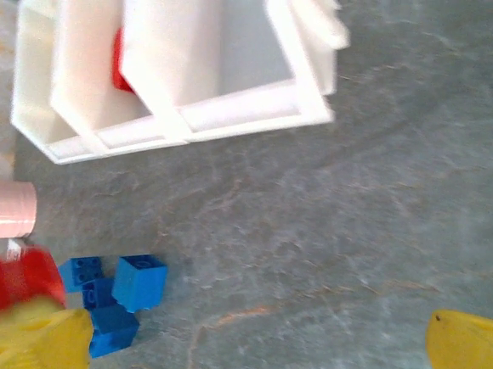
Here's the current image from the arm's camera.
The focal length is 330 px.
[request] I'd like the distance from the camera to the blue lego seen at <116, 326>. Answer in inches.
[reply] Roughly 12.3 inches.
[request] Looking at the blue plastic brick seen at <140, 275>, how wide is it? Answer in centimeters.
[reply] 4.4 centimeters
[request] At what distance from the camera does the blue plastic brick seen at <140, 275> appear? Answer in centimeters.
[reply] Close to 28.5 centimeters.
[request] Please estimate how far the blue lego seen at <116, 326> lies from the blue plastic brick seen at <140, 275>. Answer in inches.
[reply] roughly 2.8 inches
